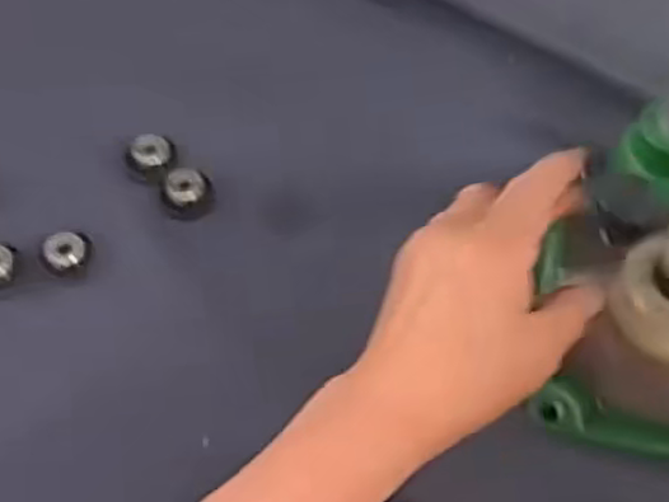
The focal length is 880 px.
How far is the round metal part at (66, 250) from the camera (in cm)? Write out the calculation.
Endpoints: (40, 253), (91, 253)
Actual size ≈ 2.8 cm
Size in pixels = 91 - 40 = 51 px
Depth = focal length · actual size / size in pixels = 880 · 2.8 / 51 = 48.3 cm
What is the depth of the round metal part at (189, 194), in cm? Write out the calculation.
Endpoints: (160, 191), (213, 191)
Actual size ≈ 3.1 cm
Size in pixels = 213 - 160 = 53 px
Depth = focal length · actual size / size in pixels = 880 · 3.1 / 53 = 51.5 cm
